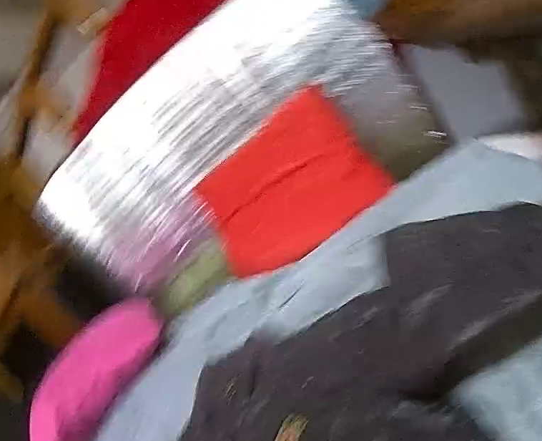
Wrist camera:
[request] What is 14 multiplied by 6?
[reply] 14 multiplied by 6 is 84.
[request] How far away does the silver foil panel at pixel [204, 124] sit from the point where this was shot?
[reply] 1082 millimetres
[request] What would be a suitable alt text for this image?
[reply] A tilted, blurred view of a red cushion against a shiny silver panel, with a pink rounded object and dark fabric on a pale blue cover.
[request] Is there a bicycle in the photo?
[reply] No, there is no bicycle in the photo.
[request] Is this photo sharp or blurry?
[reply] The photo is blurry, as if the camera was moving when it was taken.
